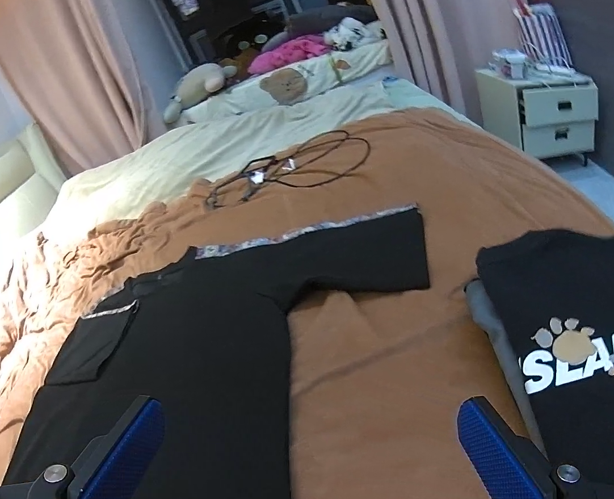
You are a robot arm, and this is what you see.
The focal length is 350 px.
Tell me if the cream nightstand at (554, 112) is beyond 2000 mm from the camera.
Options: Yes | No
No
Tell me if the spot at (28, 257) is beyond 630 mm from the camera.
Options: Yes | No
Yes
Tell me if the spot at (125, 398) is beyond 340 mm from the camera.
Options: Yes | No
Yes
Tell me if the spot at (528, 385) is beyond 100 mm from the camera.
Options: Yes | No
Yes
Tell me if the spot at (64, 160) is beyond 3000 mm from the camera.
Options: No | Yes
No
